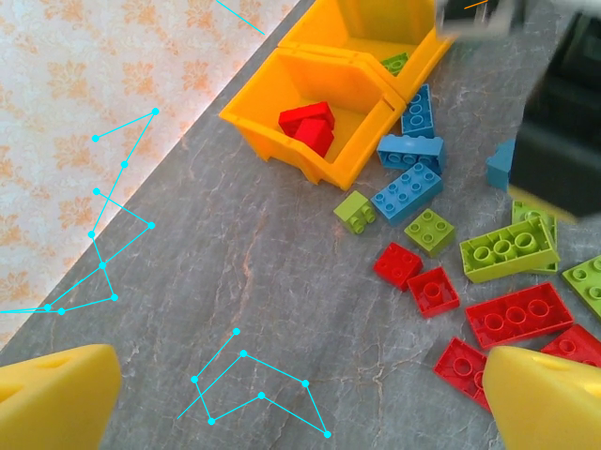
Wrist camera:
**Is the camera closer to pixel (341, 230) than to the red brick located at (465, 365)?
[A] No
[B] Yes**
A

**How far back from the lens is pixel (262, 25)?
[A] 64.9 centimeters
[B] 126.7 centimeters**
A

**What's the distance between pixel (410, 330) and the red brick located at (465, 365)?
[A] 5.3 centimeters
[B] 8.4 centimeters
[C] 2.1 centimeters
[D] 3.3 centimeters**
A

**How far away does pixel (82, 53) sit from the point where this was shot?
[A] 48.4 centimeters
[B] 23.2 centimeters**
A

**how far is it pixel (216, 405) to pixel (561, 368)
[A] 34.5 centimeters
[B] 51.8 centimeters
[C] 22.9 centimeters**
A

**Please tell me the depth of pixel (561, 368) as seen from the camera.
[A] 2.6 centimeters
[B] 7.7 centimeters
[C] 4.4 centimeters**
B

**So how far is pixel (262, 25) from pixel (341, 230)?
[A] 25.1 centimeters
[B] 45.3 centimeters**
B

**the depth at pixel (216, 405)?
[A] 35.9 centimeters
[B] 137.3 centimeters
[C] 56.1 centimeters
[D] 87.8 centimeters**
A

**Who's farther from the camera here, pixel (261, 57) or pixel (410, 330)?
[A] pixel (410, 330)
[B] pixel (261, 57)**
B

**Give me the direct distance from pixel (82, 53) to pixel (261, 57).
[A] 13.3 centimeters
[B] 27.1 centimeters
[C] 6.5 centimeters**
B

